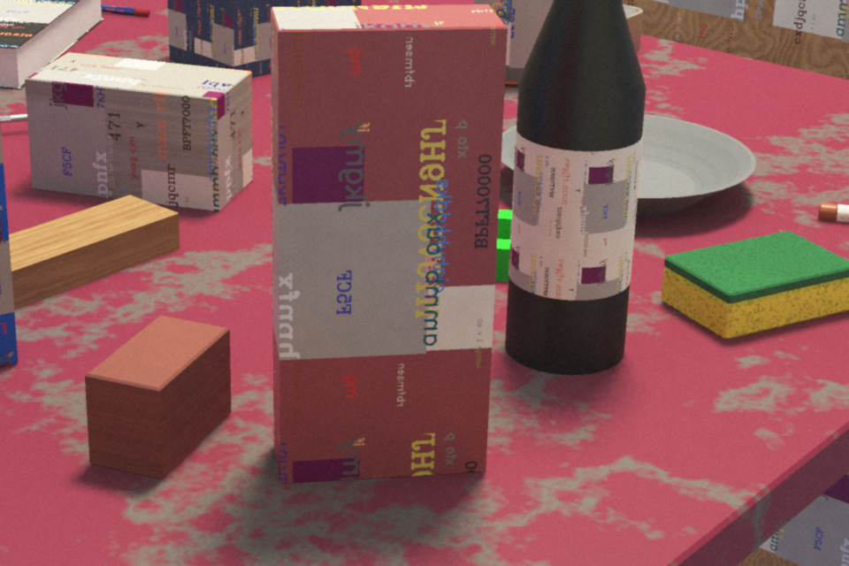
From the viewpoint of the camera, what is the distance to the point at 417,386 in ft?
2.36

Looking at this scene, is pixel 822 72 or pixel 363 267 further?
pixel 822 72

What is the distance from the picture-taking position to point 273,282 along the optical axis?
2.366ft

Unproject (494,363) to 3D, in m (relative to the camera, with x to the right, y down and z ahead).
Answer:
(0.035, 0.040, 0.841)

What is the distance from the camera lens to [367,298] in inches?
27.55

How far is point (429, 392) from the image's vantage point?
72.2 centimetres

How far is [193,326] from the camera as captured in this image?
76.7 cm

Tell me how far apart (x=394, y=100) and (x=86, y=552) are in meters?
0.22

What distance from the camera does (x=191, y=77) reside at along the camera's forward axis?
3.369 feet

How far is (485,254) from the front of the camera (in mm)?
700

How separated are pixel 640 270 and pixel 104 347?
302mm

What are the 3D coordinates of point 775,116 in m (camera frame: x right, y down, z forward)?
(0.251, -0.119, 1.222)

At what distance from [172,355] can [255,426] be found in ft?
0.19

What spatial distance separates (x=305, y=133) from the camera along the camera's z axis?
2.189 feet

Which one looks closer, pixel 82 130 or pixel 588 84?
pixel 588 84

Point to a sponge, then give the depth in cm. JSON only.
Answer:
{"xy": [756, 284], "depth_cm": 87.4}

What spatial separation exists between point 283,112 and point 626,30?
19.9cm

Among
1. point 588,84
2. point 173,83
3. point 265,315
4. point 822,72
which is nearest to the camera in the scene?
point 588,84
